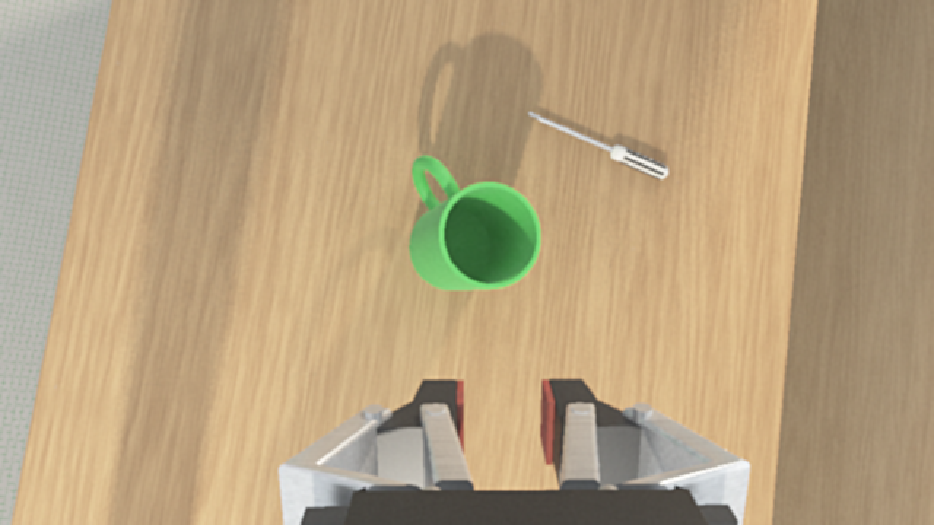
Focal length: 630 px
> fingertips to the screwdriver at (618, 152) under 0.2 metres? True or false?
false
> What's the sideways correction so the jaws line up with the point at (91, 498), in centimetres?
left 27.2 centimetres
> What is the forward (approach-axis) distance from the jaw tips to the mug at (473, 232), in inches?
roughly 13.7 inches
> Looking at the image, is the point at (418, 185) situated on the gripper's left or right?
left
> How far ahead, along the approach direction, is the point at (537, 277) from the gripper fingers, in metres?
roughly 0.354 metres
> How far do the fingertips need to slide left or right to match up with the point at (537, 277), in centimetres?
right 5.1 centimetres
